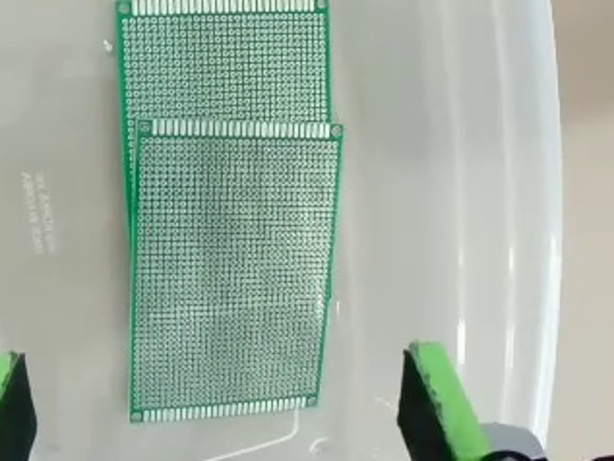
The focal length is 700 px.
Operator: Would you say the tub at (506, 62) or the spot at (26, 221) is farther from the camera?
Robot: The spot at (26, 221)
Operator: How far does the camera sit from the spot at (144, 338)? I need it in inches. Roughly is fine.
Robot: 10 in
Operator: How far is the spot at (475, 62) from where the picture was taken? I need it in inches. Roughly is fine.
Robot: 8 in
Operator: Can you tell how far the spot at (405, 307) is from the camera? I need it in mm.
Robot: 297 mm
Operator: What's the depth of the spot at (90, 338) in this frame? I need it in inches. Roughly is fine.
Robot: 10 in
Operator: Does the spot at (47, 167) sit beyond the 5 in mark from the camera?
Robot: Yes
